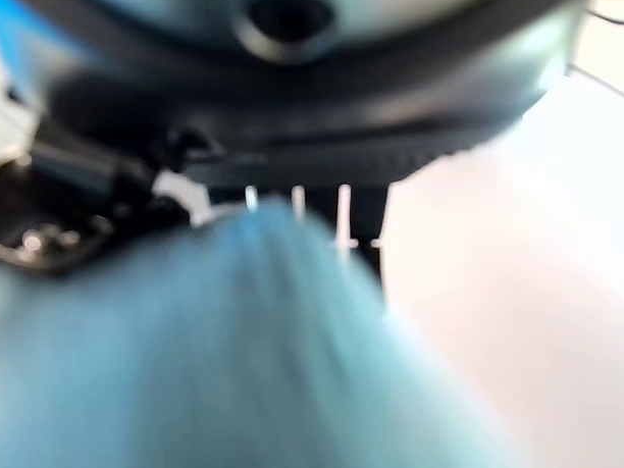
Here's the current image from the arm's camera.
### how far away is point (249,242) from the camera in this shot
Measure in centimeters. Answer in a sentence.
The camera is separated from point (249,242) by 7.1 centimeters.

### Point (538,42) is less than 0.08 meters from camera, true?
yes

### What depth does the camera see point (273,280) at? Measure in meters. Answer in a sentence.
From the viewpoint of this photo, point (273,280) is 0.071 meters away.

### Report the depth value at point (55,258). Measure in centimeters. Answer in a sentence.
The estimated depth of point (55,258) from the camera is 6.7 centimeters.

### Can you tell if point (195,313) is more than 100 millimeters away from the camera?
no

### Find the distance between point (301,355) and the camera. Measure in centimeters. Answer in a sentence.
From the lens, point (301,355) is about 6.4 centimeters away.

